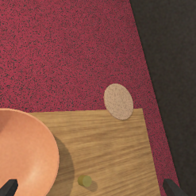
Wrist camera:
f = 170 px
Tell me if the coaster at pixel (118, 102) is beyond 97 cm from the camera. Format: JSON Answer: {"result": false}
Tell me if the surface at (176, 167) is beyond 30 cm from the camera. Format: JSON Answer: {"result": true}
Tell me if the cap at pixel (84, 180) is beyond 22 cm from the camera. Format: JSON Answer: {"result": true}
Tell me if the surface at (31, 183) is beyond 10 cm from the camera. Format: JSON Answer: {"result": true}
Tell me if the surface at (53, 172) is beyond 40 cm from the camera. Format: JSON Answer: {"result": false}
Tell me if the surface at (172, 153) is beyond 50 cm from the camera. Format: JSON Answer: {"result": true}
